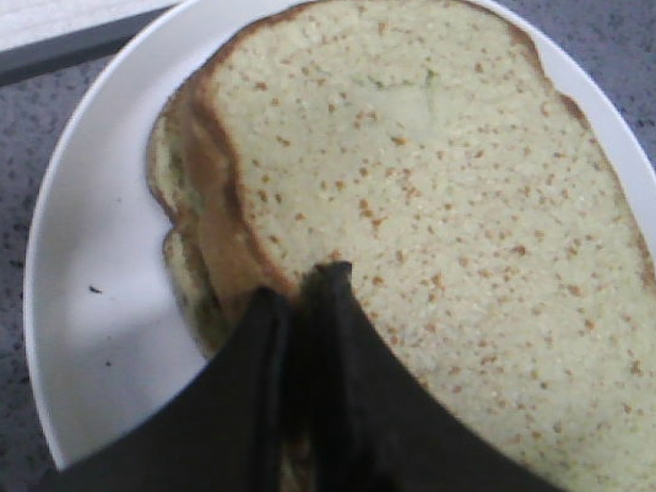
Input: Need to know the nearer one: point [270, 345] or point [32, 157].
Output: Point [270, 345]
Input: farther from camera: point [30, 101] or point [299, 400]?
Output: Point [30, 101]
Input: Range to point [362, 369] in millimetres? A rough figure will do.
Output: 90mm
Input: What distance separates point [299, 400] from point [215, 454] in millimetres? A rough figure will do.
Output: 50mm
